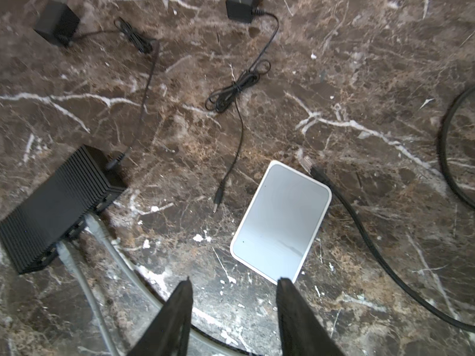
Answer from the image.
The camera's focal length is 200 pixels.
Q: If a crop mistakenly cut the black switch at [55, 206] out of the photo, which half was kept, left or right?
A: Right
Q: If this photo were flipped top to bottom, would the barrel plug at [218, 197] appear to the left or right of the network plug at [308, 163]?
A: Left
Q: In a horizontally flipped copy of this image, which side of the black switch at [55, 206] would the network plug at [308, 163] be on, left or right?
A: Left
